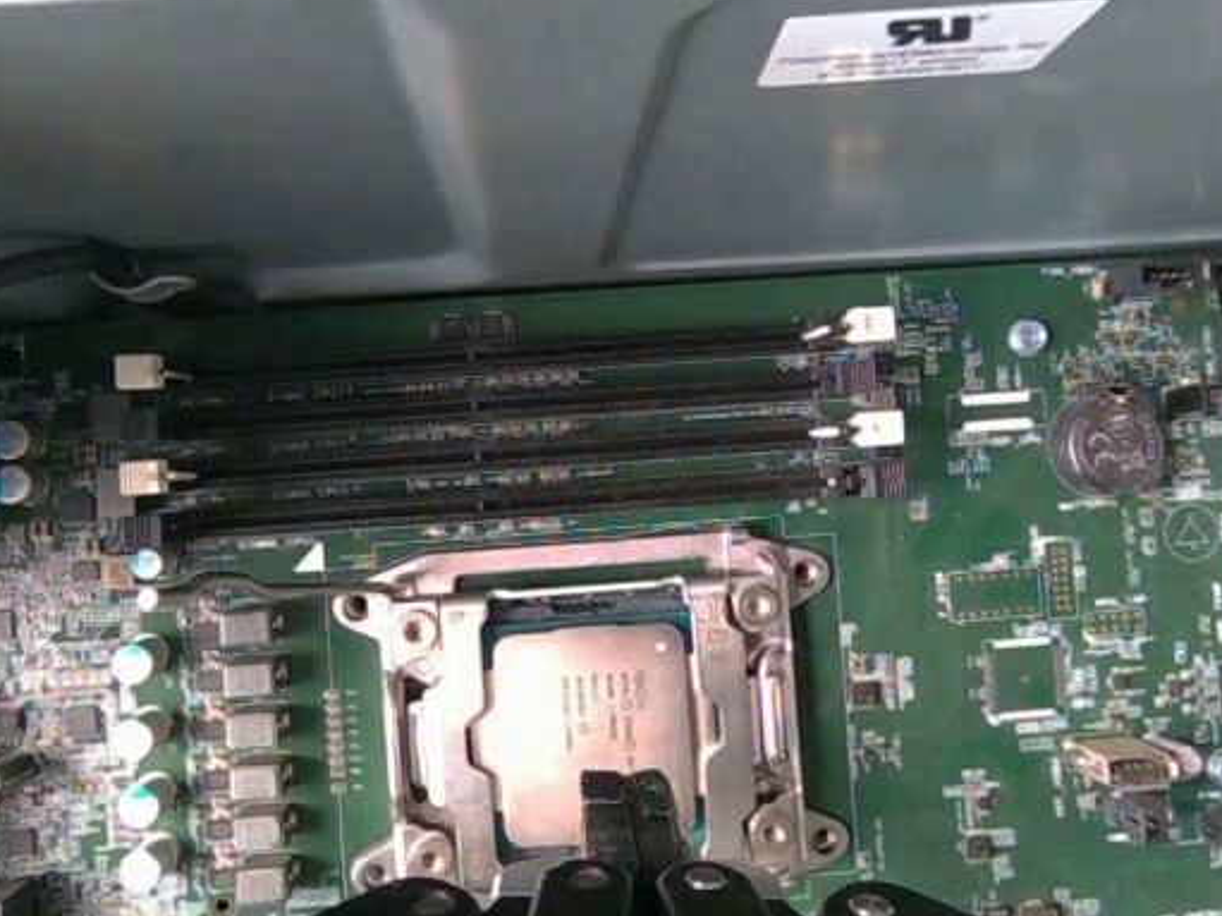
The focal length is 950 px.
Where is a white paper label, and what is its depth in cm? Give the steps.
Pixel: (1003, 37)
Opposite edges: (771, 53), (1069, 33)
Apparent size = sqrt((1069 - 771)^2 + (53 - 33)^2) = 299 px
True size: about 3.0 cm
Depth = focal length * true size / apparent size = 950 * 3.0 / 299 = 9.5 cm
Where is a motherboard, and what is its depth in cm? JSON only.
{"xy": [264, 613], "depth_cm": 19.0}
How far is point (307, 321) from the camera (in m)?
0.199
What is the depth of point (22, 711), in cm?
19.4
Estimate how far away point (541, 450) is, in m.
0.196
